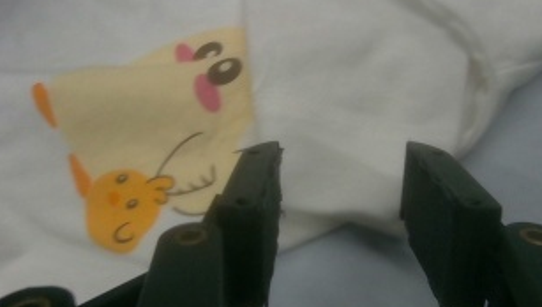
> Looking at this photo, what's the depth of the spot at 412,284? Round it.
It's roughly 12 cm from the lens.
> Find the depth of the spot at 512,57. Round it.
It's about 13 cm away.
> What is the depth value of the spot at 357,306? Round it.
12 cm or so.
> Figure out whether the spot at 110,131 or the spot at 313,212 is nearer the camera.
The closer one is the spot at 313,212.
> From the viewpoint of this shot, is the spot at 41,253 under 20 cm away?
yes
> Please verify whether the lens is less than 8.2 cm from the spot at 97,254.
no
